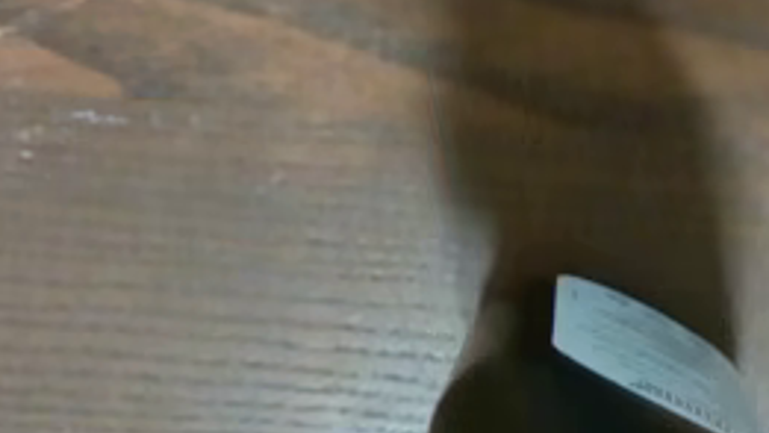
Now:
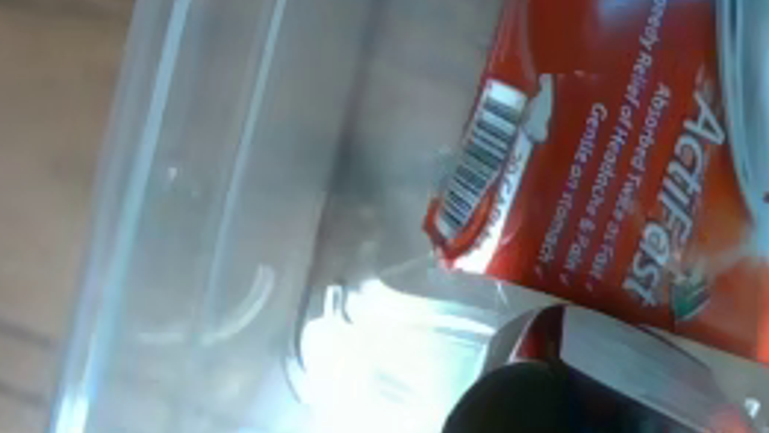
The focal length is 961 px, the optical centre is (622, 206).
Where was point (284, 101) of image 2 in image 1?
out of view
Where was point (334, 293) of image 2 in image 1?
out of view
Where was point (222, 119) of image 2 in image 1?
out of view
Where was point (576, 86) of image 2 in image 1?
out of view
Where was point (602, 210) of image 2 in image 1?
out of view
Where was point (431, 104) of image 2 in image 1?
out of view
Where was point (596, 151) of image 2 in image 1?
out of view
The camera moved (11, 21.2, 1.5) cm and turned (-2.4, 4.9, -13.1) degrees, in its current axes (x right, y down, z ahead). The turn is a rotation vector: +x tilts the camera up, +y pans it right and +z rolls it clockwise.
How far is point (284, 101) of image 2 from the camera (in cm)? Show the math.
Match in image 1: out of view, so can't triangulate
Estimated depth ≈ 20.4 cm
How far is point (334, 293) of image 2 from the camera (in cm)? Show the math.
Match in image 1: out of view, so can't triangulate
Estimated depth ≈ 21.2 cm
